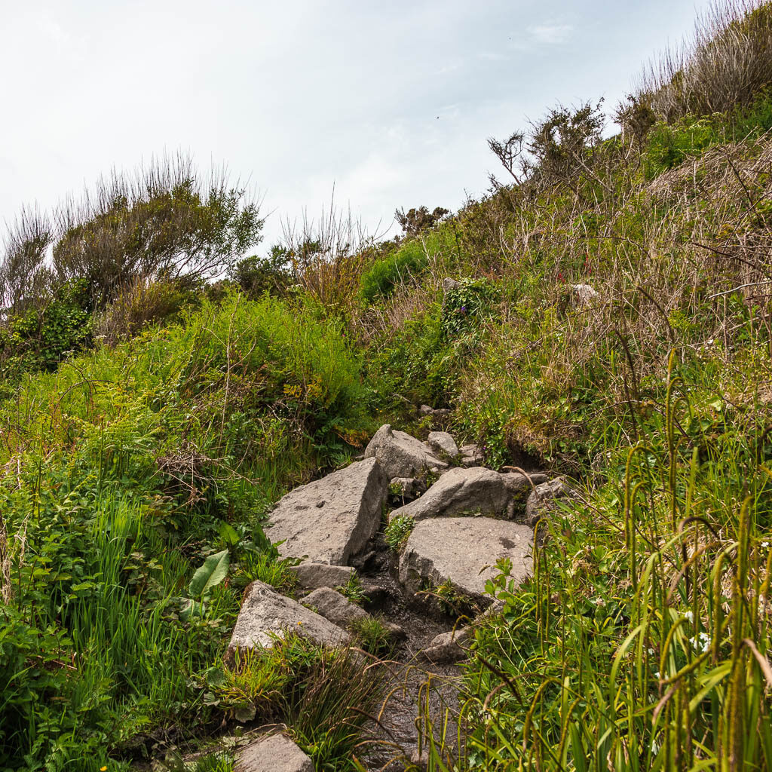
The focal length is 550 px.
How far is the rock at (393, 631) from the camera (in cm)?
335.9
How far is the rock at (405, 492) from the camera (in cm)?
517.6
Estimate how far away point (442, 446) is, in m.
5.816
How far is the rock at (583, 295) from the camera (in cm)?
557.4
